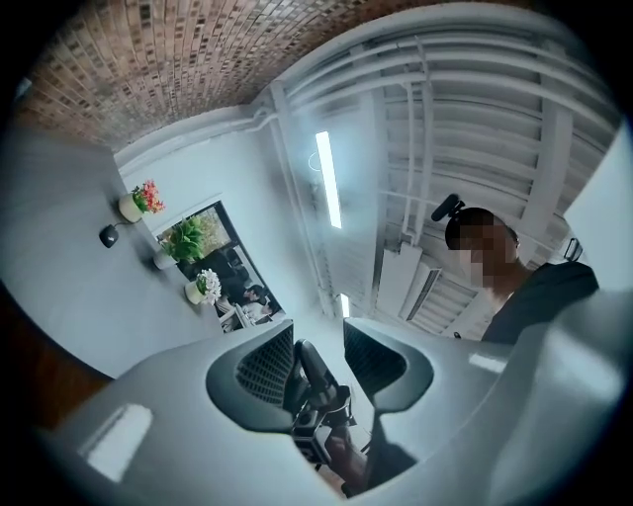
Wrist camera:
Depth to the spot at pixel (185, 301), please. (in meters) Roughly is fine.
0.64
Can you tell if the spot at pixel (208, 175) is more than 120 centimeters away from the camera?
yes
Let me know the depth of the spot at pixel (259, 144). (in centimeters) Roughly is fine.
211
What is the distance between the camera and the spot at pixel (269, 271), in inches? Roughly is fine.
128
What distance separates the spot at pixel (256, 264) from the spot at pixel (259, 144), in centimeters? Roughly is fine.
227
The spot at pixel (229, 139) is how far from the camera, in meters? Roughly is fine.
1.78
